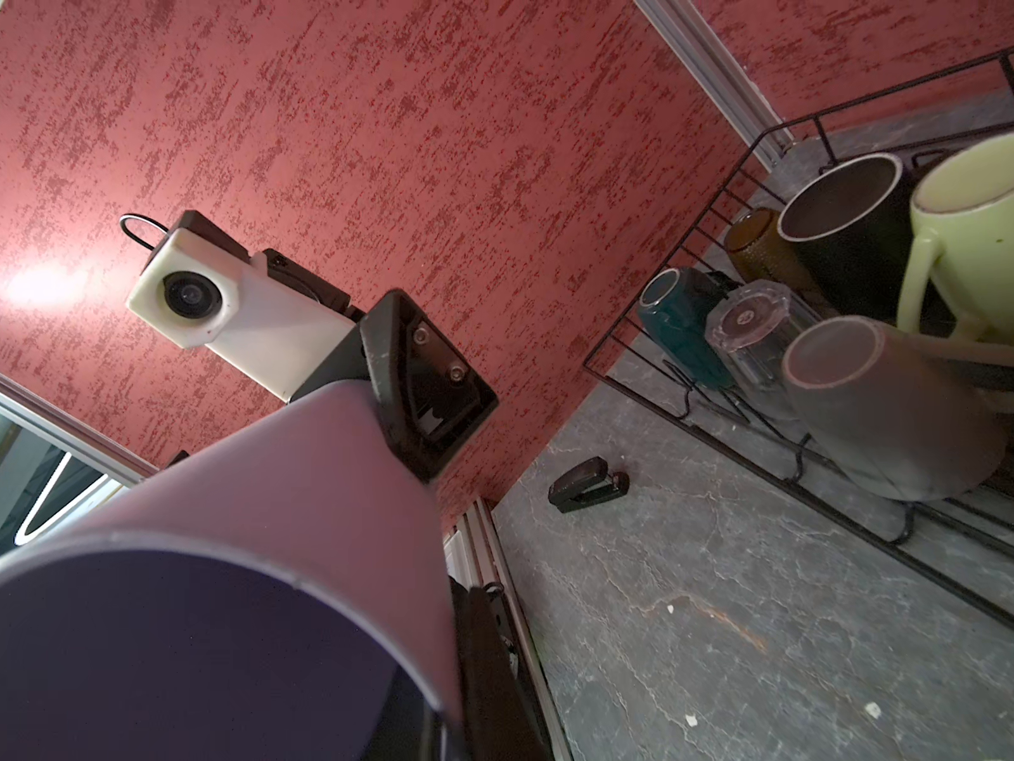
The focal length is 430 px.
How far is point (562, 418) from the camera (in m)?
0.79
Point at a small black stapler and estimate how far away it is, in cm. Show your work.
Location: (589, 483)
Edge pixels: (547, 495), (625, 472)
Span in pixels = sqrt((625 - 547)^2 + (495 - 472)^2) = 81 px
True span: about 10.2 cm
Depth = focal length * true span / span in pixels = 430 * 10.2 / 81 = 54.1 cm
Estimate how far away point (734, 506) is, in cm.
39.8
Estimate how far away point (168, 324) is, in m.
0.16
